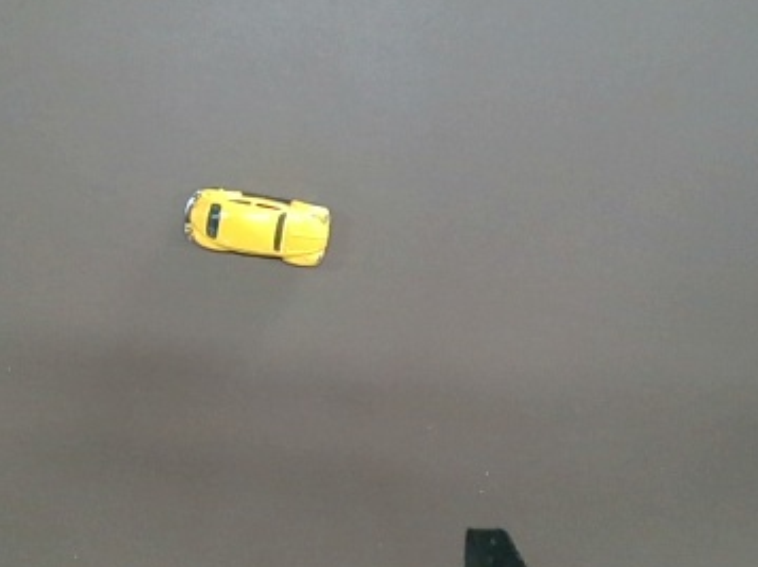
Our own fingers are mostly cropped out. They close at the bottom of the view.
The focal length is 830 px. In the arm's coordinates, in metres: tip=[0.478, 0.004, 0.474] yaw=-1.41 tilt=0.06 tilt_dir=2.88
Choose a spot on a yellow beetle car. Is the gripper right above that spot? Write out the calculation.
Yellow beetle car: pixel (224, 221)
Going straight down, the gripper lands at: (277, 229)
Error right in the image ≈ -0.038 m
Error up in the image ≈ 0.006 m
Image right, in the arm's axes = (cos(yaw), sin(yaw)) = (cos(-1.41), sin(-1.41)) = (0.160, -0.987)
Image up, in the arm's axes = (-sin(yaw), cos(yaw)) = (0.987, 0.160)
Move = error right × image right + error up × image up = -0.038 × (0.160, -0.987) + 0.006 × (0.987, 0.160) = (0.000, 0.038) m
Goal = tip + move = (0.478, 0.004) + (0.000, 0.038) = (0.478, 0.042) m
Distance to move = √(0.000² + 0.038²) = 0.038 m
Lined up (within 0.02 m)? 0.038 ≥ 0.02, so no
